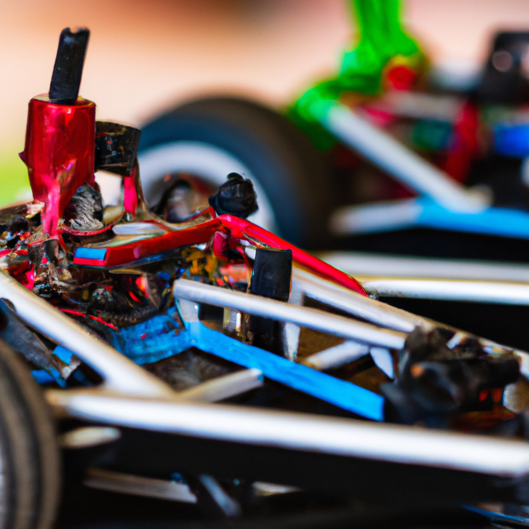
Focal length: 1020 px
Q: What's the z-distance of the metal rod @ <289, 314> from the camera in centimeters? Return JSON.
A: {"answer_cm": 32.7}
Q: Which has the larger depth value, the red car body part @ <219, 242> or the surface at <212, 149>? Return JSON.
A: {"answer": "surface at <212, 149>"}
Q: Distance from camera: which is greater, the surface at <202, 143> or the black plastic cap @ <68, 66>? Return JSON.
A: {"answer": "surface at <202, 143>"}
Q: What's the depth to the blue painted panel @ <243, 356> in centimeters? Return JSON.
A: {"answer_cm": 34.4}
Q: Which is further off, the surface at <278, 122> or the surface at <437, 351>? Return JSON.
A: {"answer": "surface at <278, 122>"}
Q: Let me check the distance from the metal rod @ <289, 314> to the surface at <202, 143>. Give it in centimeters. Return JSON.
A: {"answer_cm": 20.7}
